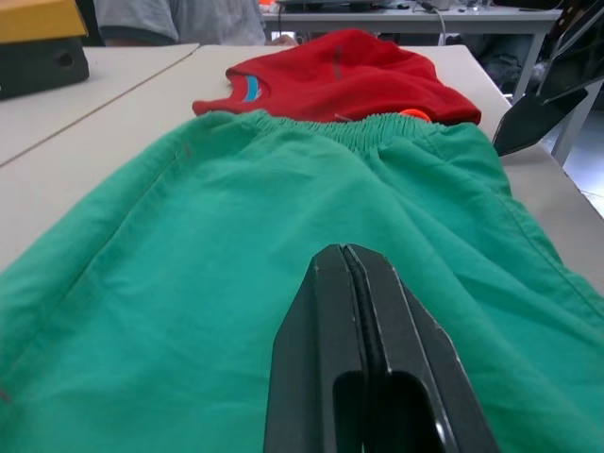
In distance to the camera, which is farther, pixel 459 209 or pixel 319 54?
pixel 319 54

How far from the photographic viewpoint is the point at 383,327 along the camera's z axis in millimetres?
62

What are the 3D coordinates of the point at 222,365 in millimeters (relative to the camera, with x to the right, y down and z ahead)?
(-22, 39, 104)

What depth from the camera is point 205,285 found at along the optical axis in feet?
0.426

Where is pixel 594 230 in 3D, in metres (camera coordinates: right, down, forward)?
(0.152, 0.002, 0.189)

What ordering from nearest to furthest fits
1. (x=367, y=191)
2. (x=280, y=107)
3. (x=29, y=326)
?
(x=29, y=326)
(x=367, y=191)
(x=280, y=107)

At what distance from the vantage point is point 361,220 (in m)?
0.141

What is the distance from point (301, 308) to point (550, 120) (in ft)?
0.794

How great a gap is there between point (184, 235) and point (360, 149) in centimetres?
11.1

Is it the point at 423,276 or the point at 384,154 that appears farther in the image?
the point at 384,154

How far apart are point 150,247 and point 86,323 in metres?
0.038

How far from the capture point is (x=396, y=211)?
0.466 feet

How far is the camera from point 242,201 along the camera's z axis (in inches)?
6.68

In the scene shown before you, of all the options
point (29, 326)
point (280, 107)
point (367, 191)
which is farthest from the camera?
point (280, 107)

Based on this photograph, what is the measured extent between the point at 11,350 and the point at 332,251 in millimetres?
92

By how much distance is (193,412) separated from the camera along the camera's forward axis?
3.70 inches

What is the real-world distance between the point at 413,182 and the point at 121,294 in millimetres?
140

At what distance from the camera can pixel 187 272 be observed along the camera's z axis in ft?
0.442

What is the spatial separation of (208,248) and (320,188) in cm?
5.6

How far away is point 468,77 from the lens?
429 millimetres

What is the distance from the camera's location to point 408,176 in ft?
0.624

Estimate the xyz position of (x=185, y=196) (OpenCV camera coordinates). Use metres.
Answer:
(-0.055, -0.014, 0.176)

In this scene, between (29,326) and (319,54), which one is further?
(319,54)
